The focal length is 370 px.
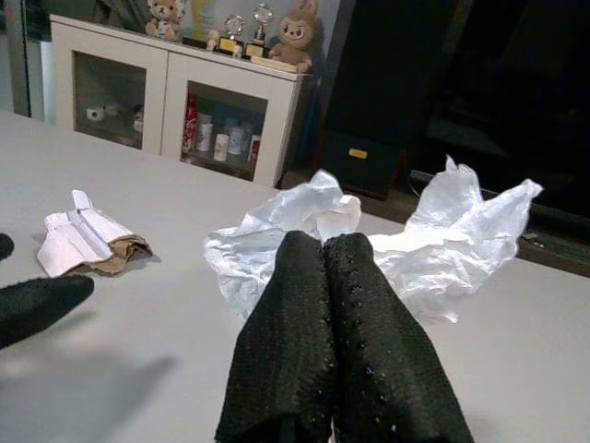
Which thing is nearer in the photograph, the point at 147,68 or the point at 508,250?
the point at 508,250

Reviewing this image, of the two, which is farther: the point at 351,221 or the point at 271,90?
the point at 271,90

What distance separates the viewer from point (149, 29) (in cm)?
129.1

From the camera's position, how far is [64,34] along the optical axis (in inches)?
42.18

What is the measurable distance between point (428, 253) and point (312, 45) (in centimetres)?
129.1

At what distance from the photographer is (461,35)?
1022mm

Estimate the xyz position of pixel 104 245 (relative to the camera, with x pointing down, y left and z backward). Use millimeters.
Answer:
(27, 192, -377)

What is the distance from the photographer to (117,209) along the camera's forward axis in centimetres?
50.7

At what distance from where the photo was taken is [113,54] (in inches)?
42.01

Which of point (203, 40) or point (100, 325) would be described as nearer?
point (100, 325)

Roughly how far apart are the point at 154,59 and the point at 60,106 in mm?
363

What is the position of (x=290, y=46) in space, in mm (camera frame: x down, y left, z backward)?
(-565, 9, -1218)

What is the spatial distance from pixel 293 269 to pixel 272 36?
4.428 feet

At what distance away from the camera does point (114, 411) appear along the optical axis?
0.26 metres

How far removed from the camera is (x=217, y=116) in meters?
1.14

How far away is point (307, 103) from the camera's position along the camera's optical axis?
1237 mm

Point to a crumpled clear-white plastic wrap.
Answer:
(433,240)

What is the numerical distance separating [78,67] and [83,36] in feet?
0.32
